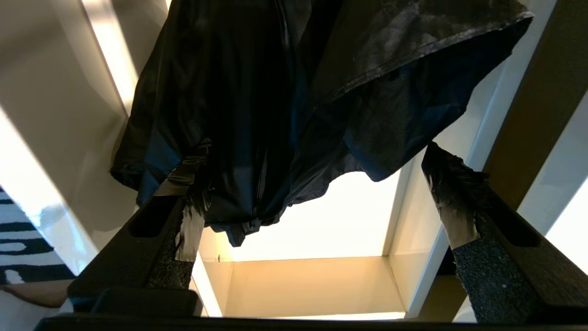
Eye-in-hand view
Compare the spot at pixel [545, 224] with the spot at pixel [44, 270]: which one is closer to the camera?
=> spot at pixel [545, 224]
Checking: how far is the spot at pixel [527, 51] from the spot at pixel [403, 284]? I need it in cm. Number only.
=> 23.7
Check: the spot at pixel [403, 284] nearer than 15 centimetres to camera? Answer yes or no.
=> no
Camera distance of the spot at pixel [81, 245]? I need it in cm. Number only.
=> 13.2
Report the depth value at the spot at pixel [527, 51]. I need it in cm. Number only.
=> 12.4
